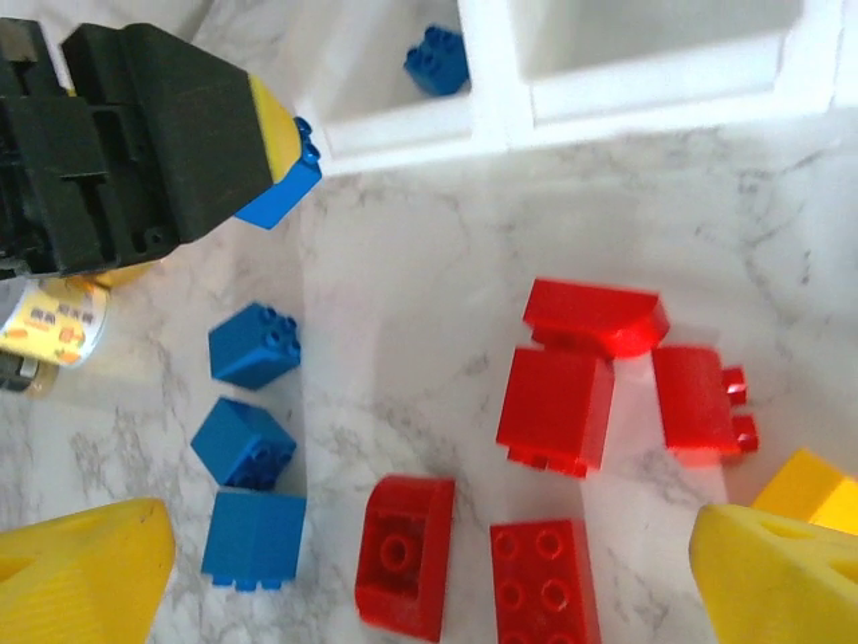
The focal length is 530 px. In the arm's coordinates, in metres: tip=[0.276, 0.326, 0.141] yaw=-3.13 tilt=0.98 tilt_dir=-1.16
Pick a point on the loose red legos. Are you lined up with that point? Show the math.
Loose red legos: at (555, 409)
Where the gripper would land, going straight down: (607, 553)
Gap right in the image ≈ -0.003 m
Gap up in the image ≈ 0.047 m
Image right, in the arm's axes = (cos(yaw), sin(yaw)) = (cos(-3.13), sin(-3.13)) = (-1.000, -0.012)
Image up, in the arm's axes = (-sin(yaw), cos(yaw)) = (0.012, -1.000)
Move = gap right * image right + gap up * image up = -0.003 * (-1.000, -0.012) + 0.047 * (0.012, -1.000) = (0.004, -0.047) m
Target = tip + move = (0.276, 0.326) + (0.004, -0.047) = (0.280, 0.279) m
Length of the move = sqrt(0.004^2 + (-0.047)^2) = 0.047 m
Lined up (within 0.02 m)? 0.047 >= 0.02, so no
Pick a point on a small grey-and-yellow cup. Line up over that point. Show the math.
Small grey-and-yellow cup: at (54, 336)
Where the gripper would land, going straight down: (607, 553)
Gap right in the image ≈ -0.388 m
Gap up in the image ≈ 0.159 m
Image right, in the arm's axes = (cos(yaw), sin(yaw)) = (cos(-3.13), sin(-3.13)) = (-1.000, -0.012)
Image up, in the arm's axes = (-sin(yaw), cos(yaw)) = (0.012, -1.000)
Move = gap right * image right + gap up * image up = -0.388 * (-1.000, -0.012) + 0.159 * (0.012, -1.000) = (0.390, -0.154) m
Target = tip + move = (0.276, 0.326) + (0.390, -0.154) = (0.666, 0.172) m
Length of the move = sqrt(0.390^2 + (-0.154)^2) = 0.419 m
Lined up to begin with (within 0.02 m)? 0.419 >= 0.02, so no
